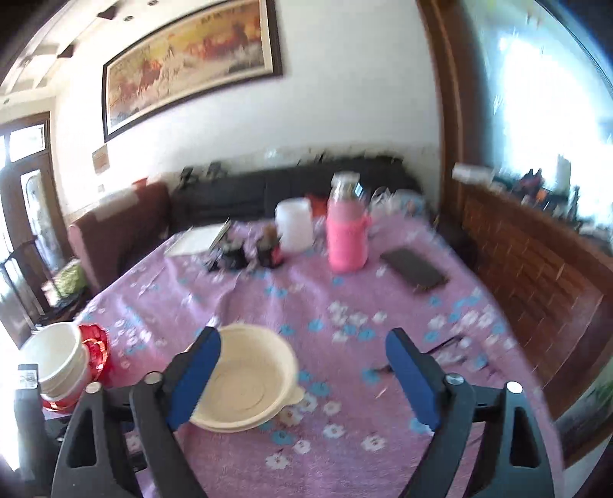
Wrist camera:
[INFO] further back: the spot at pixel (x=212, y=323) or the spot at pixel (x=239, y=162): the spot at pixel (x=239, y=162)
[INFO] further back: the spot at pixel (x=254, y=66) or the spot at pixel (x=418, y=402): the spot at pixel (x=254, y=66)
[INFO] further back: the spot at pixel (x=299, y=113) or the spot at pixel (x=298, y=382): the spot at pixel (x=299, y=113)
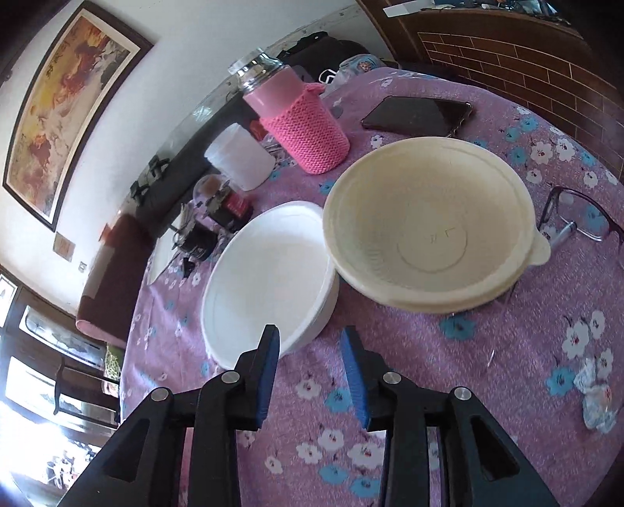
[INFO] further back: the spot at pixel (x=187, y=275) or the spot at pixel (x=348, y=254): the spot at pixel (x=187, y=275)
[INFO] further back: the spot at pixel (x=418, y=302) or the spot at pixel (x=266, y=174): the spot at pixel (x=266, y=174)
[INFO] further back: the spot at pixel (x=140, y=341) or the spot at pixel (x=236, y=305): the spot at pixel (x=140, y=341)
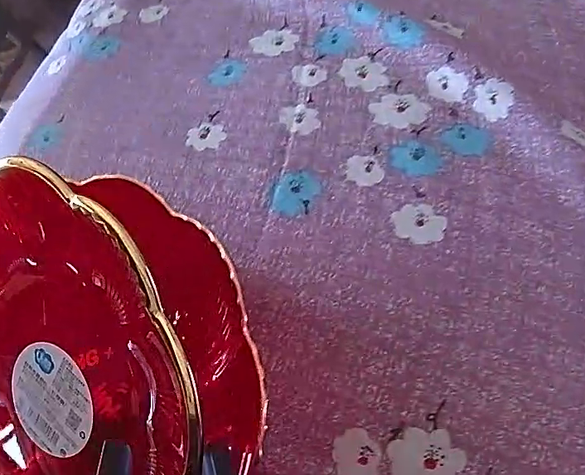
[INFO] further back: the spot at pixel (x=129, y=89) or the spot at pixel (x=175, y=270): the spot at pixel (x=129, y=89)
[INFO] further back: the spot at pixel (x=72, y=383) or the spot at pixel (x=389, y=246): the spot at pixel (x=389, y=246)
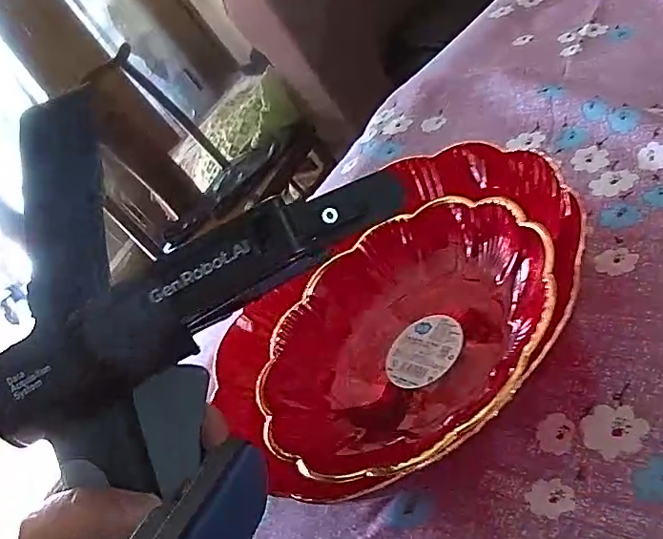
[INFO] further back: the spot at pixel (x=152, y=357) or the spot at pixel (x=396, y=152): the spot at pixel (x=396, y=152)
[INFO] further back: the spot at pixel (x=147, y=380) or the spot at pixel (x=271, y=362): the spot at pixel (x=271, y=362)
